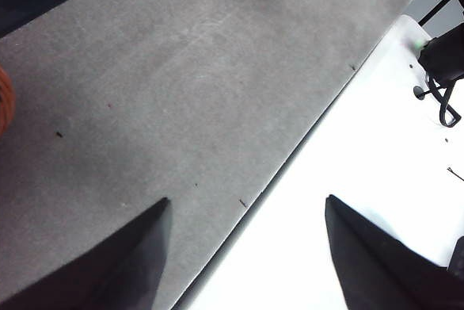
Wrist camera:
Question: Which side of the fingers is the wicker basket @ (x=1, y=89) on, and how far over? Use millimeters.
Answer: Roughly 147 millimeters left for the wicker basket @ (x=1, y=89).

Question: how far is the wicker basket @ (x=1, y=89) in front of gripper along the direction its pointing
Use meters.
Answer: Still 0.101 meters.

